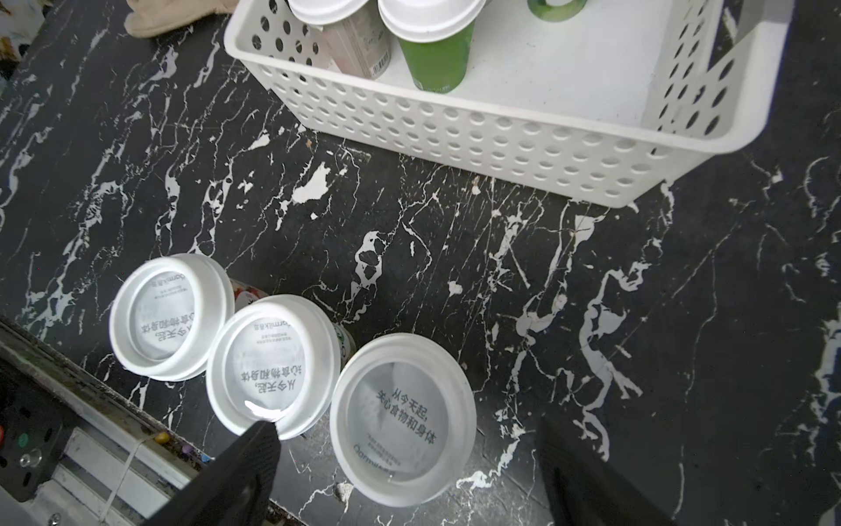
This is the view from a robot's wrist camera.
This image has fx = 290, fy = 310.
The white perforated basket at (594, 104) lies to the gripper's right.
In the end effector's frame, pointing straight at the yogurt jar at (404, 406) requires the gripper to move down.
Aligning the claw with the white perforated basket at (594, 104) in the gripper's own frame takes 13.8 cm to the right and 9.1 cm up.
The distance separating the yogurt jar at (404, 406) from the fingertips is 5.4 cm.
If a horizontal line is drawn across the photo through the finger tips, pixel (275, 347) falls above it.
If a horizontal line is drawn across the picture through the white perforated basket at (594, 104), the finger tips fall below it.
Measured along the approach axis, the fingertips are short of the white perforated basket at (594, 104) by 18.8 cm.
